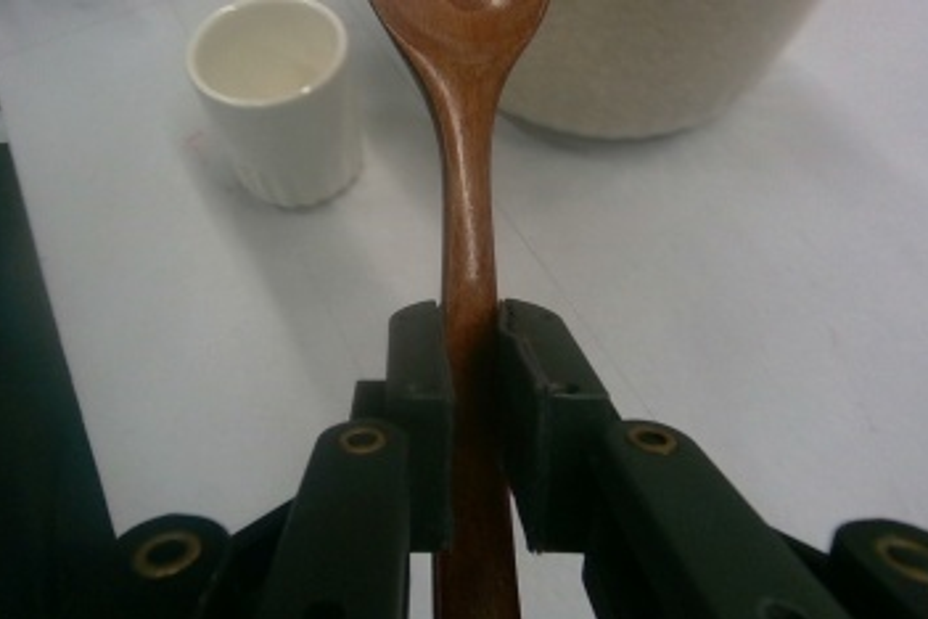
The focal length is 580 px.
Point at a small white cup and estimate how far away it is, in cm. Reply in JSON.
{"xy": [265, 51], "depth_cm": 25.0}
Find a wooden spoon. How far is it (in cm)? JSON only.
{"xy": [461, 38], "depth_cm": 10.0}
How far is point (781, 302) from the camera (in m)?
0.241
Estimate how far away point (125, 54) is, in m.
0.321
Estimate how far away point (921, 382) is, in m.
0.224
